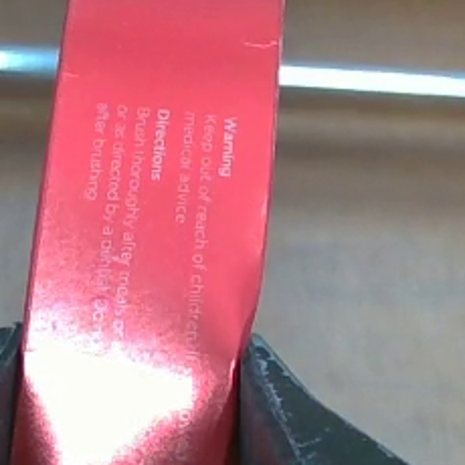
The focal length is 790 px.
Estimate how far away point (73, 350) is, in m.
0.13
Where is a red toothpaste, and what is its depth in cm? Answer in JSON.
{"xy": [156, 180], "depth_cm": 13.4}
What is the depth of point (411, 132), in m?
0.27
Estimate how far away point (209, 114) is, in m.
0.14
